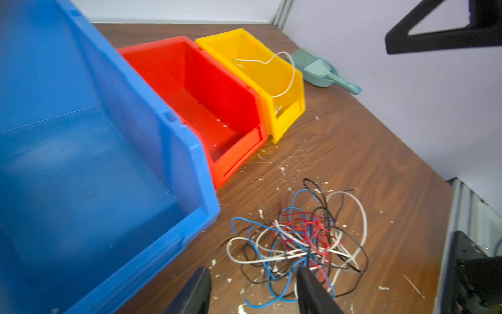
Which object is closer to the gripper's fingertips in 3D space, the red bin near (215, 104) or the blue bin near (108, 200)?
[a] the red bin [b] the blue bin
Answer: [b]
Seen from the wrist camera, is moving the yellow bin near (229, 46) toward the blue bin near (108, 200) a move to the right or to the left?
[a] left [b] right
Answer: [a]
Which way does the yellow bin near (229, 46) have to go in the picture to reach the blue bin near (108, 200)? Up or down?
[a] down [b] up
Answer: [a]
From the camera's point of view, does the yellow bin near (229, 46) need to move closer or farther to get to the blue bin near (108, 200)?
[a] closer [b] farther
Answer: [a]
